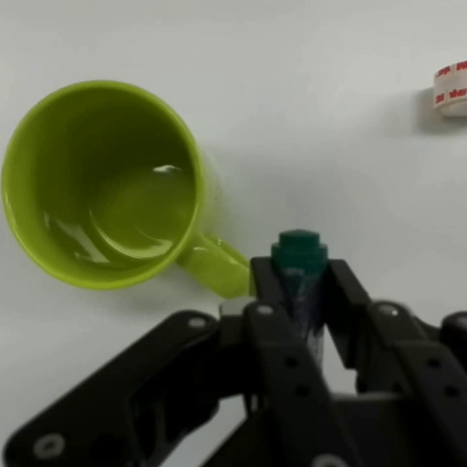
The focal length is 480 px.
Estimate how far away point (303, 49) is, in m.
0.28
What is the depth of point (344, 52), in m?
0.28
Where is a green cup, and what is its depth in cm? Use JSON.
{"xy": [111, 187], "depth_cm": 28.3}
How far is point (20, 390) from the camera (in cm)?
29.9
